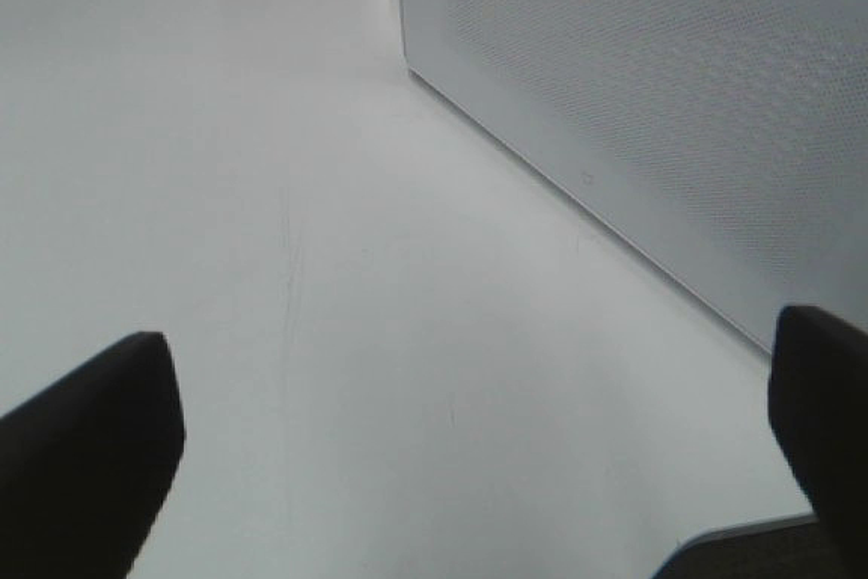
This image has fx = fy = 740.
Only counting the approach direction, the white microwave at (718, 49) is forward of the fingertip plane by 21 centimetres.
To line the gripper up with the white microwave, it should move 10 centimetres right and 2 centimetres up.
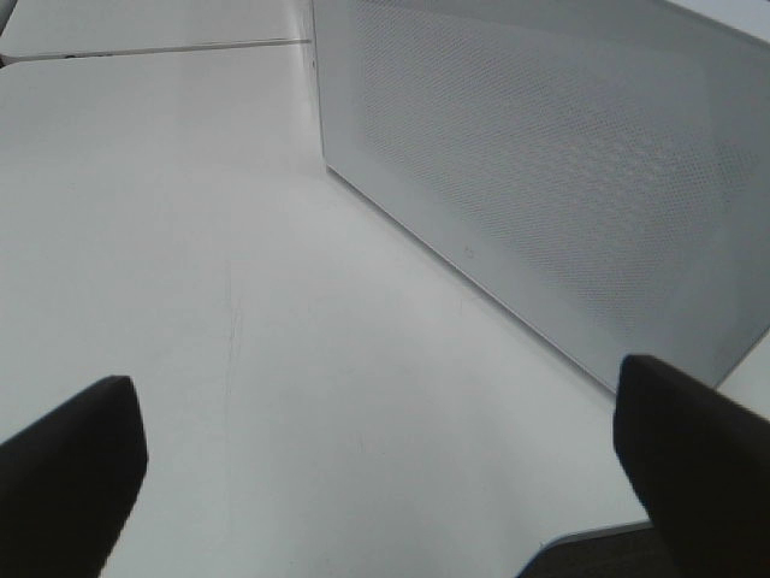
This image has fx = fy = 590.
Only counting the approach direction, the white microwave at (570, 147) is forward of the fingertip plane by 22 centimetres.
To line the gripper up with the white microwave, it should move 10 centimetres right and 2 centimetres up.
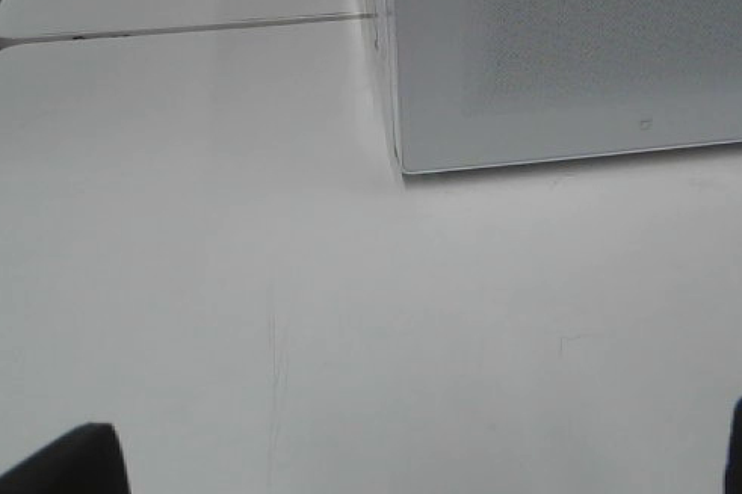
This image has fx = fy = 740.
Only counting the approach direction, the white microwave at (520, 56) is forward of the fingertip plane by 38 centimetres.
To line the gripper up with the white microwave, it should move 6 centimetres right and 4 centimetres up.
